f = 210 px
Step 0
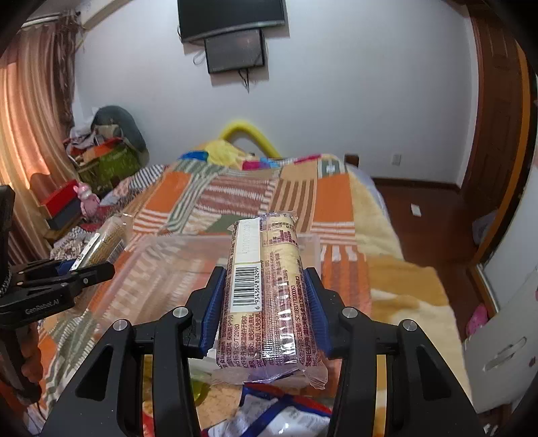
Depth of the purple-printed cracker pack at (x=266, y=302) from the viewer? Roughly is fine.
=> 94 millimetres.
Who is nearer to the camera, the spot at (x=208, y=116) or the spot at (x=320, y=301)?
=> The spot at (x=320, y=301).
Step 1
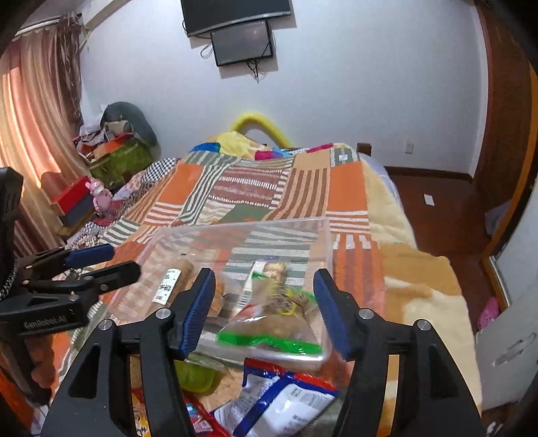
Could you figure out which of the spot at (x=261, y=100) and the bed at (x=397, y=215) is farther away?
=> The spot at (x=261, y=100).
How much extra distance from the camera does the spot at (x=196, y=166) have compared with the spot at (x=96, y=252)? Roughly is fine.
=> 543 millimetres.
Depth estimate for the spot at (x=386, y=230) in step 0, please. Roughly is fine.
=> 417 millimetres.
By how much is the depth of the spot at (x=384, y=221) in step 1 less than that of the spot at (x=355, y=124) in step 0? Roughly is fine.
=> 917 millimetres.
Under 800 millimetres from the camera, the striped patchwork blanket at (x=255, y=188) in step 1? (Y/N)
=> Y.
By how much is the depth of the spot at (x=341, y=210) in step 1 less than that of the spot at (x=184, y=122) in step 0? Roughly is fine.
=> 967 millimetres.
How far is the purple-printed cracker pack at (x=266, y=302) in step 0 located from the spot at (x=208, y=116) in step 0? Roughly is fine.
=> 1604 millimetres.
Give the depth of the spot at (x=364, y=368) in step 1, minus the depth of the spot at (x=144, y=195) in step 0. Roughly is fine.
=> -614 millimetres.
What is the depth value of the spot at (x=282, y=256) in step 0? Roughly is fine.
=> 117 millimetres.
